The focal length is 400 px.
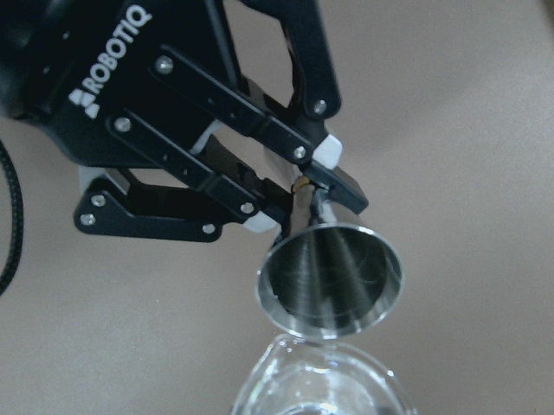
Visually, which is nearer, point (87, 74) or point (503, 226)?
point (87, 74)

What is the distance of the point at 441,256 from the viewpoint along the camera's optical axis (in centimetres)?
34.4

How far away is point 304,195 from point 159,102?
0.061 m

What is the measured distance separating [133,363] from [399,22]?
373 millimetres

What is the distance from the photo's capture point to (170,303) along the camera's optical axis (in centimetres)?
35.9

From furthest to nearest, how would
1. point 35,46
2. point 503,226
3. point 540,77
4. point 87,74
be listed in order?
point 503,226
point 540,77
point 87,74
point 35,46

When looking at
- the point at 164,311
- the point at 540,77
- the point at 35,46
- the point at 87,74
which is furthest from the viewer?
the point at 164,311

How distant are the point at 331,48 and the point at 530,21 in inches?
5.96

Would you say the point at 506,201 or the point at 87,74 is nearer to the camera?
the point at 87,74

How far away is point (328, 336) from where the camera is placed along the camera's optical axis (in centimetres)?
13.2

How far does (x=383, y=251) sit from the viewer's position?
128 millimetres

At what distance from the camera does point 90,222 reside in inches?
5.90

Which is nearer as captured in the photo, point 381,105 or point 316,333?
point 316,333

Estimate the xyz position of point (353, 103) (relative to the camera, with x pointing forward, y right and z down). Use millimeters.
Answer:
(319, 60, -82)

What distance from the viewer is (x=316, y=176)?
15.5cm

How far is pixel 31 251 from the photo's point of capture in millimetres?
353

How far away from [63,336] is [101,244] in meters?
0.100

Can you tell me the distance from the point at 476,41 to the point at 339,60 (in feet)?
0.346

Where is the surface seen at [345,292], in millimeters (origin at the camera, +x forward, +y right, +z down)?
(137, 23, 30)

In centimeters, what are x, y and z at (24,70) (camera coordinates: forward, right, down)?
(10.6, -6.7, -3.6)

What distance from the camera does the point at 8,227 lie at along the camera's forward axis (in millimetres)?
353

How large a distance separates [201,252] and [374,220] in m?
0.151

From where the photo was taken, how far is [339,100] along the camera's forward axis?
13.7 centimetres
